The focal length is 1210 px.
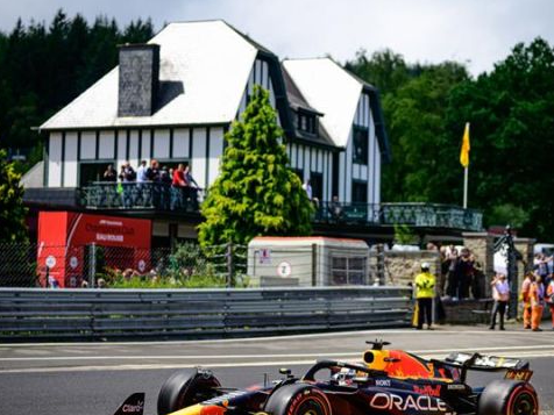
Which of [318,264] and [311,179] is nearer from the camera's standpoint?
[318,264]

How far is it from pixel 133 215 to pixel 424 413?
124ft

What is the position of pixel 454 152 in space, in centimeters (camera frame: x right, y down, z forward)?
(1124, -346, 7631)

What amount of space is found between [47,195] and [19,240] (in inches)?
546

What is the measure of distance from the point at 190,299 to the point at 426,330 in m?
7.56

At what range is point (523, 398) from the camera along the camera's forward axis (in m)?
11.6

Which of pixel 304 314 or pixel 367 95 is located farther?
pixel 367 95

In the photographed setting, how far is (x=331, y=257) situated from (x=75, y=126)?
1006 inches

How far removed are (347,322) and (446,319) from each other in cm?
513

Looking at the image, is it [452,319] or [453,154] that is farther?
[453,154]

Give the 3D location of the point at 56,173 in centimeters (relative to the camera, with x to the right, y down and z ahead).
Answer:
(-994, -152, 5453)

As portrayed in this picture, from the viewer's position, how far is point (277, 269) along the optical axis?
31069 millimetres

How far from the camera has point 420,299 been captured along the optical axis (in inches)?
1177

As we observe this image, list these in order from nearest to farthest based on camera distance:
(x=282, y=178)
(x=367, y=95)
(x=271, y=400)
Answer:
(x=271, y=400)
(x=282, y=178)
(x=367, y=95)

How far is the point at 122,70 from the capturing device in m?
53.8

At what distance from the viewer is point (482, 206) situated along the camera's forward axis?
76691 mm

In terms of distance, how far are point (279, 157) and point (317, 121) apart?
15.9 meters

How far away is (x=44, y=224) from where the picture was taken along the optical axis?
31689 millimetres

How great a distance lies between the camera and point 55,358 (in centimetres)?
1881

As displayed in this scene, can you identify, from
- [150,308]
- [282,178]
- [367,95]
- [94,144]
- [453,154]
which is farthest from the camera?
[453,154]

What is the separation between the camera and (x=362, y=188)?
6389cm

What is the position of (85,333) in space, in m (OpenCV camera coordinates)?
(-3.60, 2.36, 22.83)

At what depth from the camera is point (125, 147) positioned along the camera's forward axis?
174 feet
